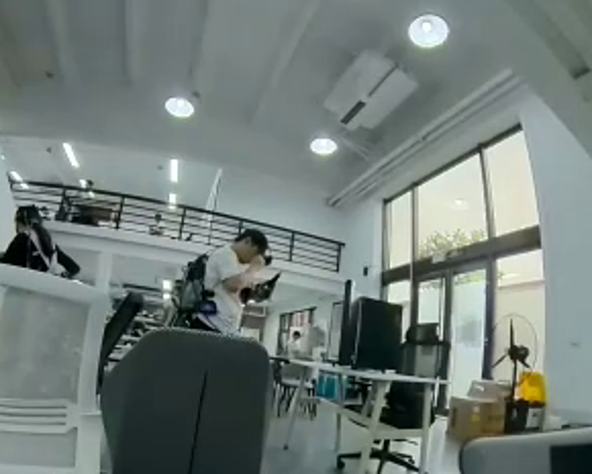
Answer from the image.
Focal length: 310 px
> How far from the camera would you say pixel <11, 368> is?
46.5 centimeters.
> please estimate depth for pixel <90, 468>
47.6 centimeters.
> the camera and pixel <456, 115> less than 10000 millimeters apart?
Yes.
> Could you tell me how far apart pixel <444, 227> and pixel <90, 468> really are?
531.1 centimeters.
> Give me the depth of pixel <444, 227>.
490.5 centimeters.
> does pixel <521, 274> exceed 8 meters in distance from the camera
No.
